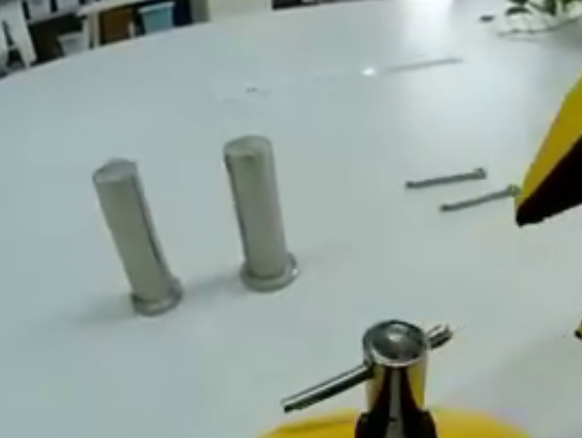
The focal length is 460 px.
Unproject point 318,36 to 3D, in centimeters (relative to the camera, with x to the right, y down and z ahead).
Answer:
(3.4, -27.7, 66.7)

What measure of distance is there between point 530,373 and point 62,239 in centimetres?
25.6

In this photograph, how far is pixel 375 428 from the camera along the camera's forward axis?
0.331 ft

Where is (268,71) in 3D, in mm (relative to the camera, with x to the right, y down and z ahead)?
(-30, -169, 519)

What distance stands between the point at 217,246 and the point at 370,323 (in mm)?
93

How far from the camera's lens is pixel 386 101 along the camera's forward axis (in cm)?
39.0

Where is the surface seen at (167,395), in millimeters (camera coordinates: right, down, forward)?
(-48, 64, 160)

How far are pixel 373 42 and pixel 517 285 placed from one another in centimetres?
50.4

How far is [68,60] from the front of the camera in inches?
32.33

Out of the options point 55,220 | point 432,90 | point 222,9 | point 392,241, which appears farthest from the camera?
point 222,9

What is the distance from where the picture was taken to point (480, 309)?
17.6 centimetres

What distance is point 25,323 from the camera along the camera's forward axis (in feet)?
0.66

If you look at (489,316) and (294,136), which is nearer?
(489,316)

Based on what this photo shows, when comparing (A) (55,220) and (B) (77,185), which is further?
(B) (77,185)

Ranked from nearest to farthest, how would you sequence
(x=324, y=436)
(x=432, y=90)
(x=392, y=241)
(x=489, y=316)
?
(x=324, y=436)
(x=489, y=316)
(x=392, y=241)
(x=432, y=90)

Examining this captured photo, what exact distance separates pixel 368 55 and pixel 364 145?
0.27 metres

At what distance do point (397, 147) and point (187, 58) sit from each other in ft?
1.44

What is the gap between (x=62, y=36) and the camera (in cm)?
428.5

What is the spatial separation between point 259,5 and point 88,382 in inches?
110.84

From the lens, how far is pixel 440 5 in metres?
0.94

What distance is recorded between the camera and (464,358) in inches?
6.15

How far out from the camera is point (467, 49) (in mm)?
549

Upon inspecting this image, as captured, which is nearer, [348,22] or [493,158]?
[493,158]
